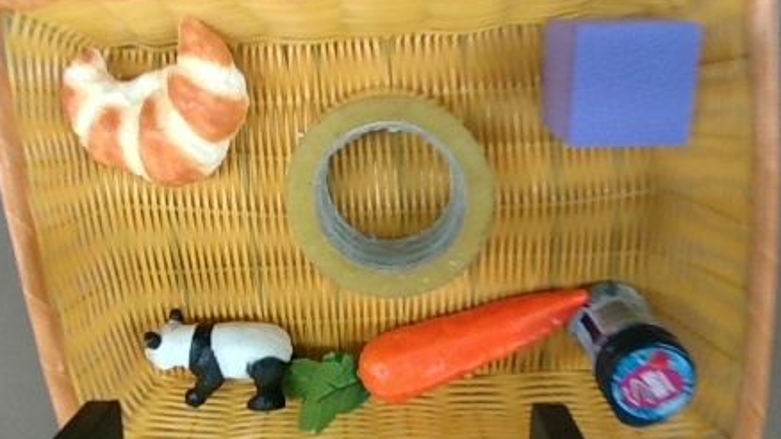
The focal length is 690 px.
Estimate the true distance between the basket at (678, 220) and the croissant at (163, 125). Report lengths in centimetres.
29.5 centimetres
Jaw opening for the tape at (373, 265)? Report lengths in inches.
4.3 inches
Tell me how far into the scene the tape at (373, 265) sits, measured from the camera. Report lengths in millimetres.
378 millimetres
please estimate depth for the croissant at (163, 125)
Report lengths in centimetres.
36.0 centimetres
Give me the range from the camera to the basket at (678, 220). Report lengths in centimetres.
40.2 centimetres
